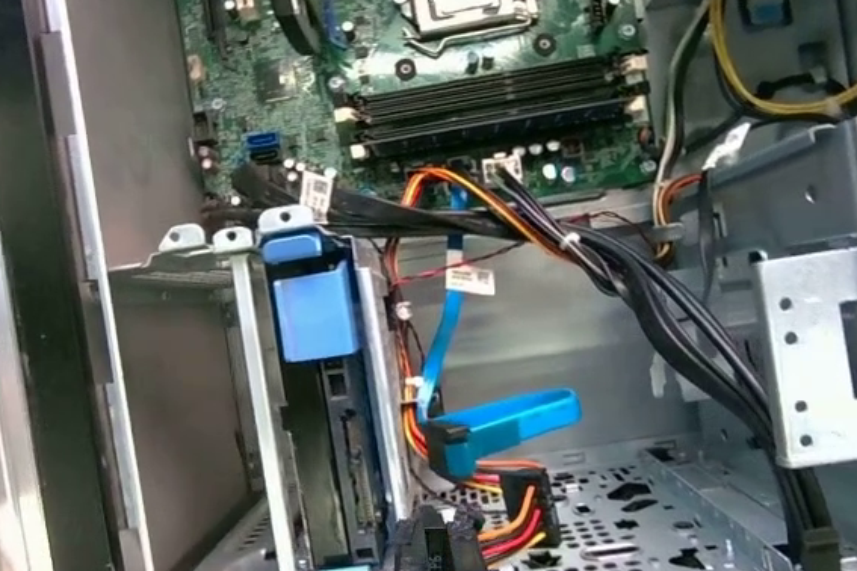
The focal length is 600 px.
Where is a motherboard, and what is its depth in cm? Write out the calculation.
Pixel: (355, 62)
Opposite edges: (188, 70), (646, 70)
Span in the image = 646 − 188 = 458 px
True span ≈ 24.2 cm
Distance = focal length × true span ÷ span in the image = 600 × 24.2 ÷ 458 = 31.7 cm
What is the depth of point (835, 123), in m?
0.264
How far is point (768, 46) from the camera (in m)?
0.317
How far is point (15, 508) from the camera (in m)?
0.363
